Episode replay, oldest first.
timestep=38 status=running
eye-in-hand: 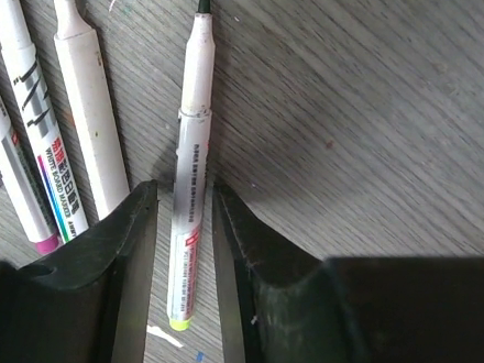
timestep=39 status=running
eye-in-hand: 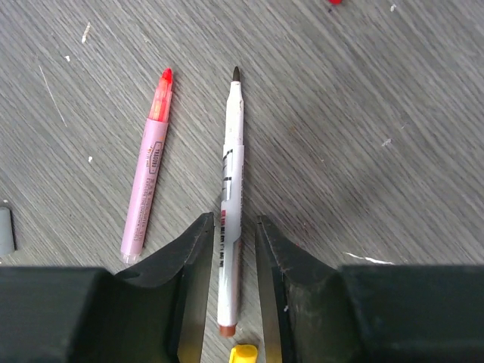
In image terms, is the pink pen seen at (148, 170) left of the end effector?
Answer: yes
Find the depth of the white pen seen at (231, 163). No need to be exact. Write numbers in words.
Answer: six inches
